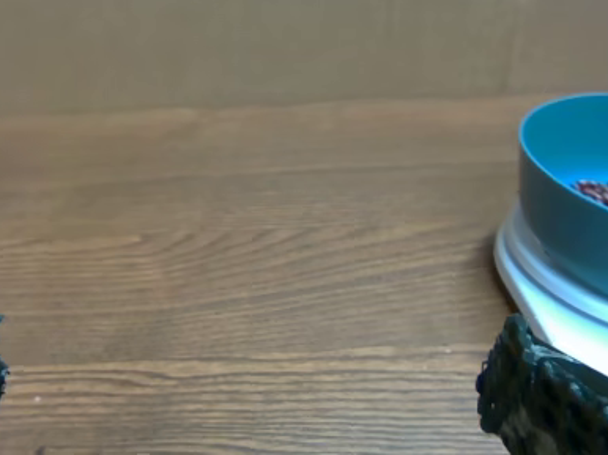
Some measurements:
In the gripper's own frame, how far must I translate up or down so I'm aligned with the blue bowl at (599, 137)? Down by 2.4 in.
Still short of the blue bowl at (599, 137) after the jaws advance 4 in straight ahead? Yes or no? Yes.
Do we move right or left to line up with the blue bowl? Right.
